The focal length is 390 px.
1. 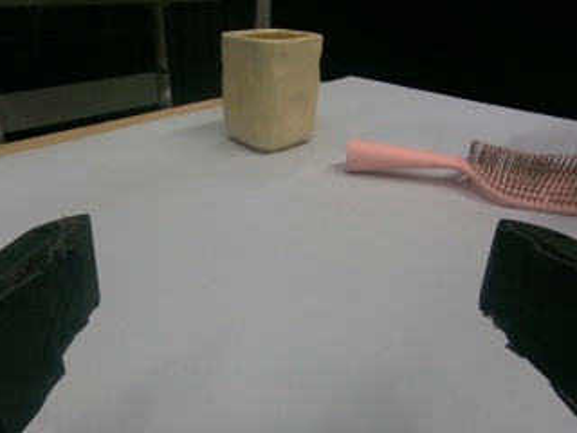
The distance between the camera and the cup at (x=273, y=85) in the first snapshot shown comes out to 37 cm.
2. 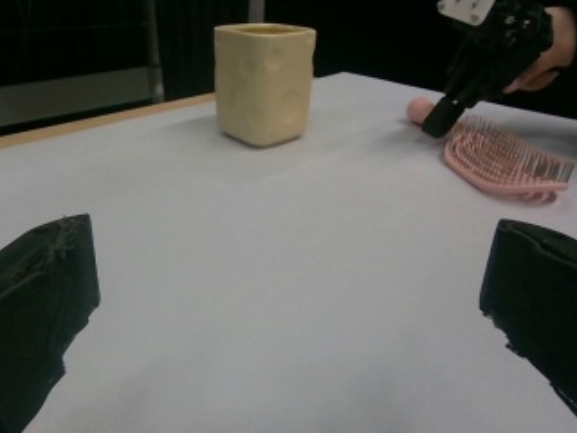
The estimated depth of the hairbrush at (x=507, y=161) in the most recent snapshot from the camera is 39 cm.
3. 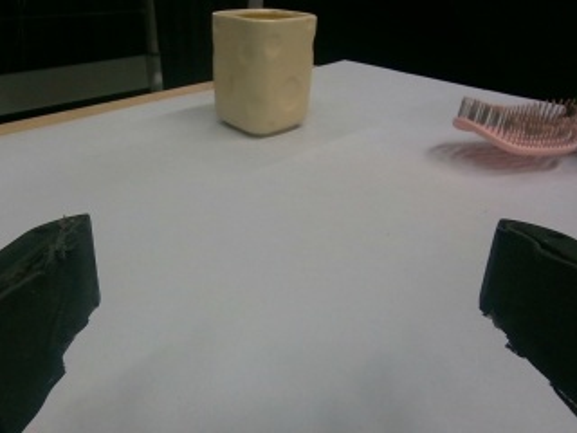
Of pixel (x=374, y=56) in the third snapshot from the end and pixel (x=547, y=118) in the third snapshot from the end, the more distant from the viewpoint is pixel (x=374, y=56) in the third snapshot from the end.
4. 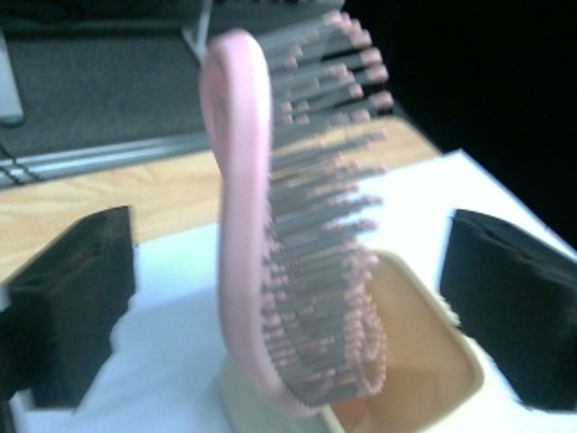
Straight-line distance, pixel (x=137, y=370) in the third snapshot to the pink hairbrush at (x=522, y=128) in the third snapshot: 38 cm.
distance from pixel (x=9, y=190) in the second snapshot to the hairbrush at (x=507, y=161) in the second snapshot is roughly 45 cm
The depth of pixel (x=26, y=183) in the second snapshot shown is 31 cm.
